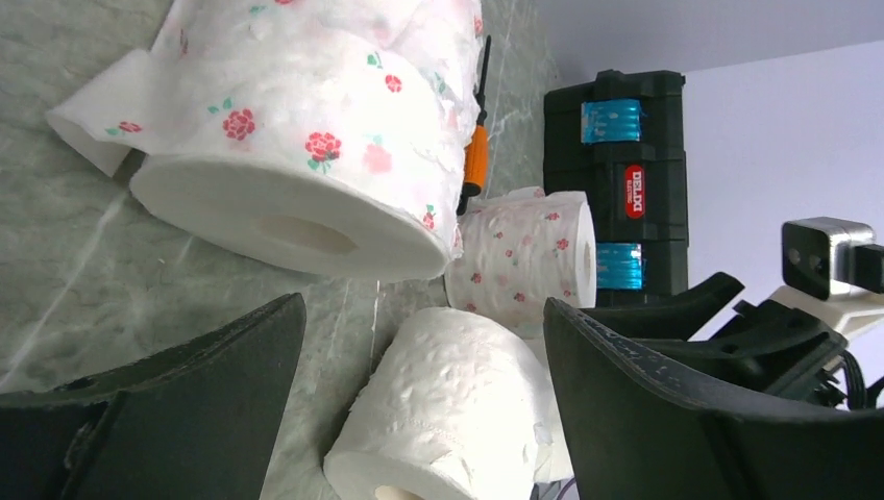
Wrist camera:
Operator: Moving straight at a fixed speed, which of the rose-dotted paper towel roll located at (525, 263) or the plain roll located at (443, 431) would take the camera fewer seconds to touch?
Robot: The plain roll.
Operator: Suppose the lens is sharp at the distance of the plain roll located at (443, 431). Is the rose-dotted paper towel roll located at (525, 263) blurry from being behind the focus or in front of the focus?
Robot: Behind the focus.
